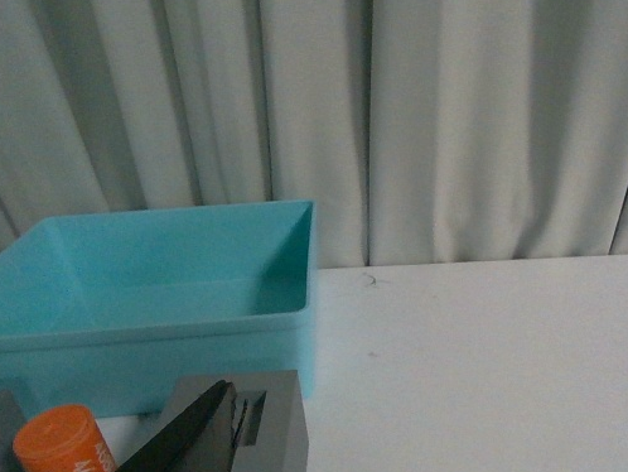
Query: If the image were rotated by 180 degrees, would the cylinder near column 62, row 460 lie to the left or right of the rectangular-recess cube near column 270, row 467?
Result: Right.
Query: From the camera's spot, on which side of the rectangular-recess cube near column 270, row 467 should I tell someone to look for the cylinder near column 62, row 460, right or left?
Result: Left.
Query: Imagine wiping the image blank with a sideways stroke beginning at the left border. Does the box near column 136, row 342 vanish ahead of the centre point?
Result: Yes.
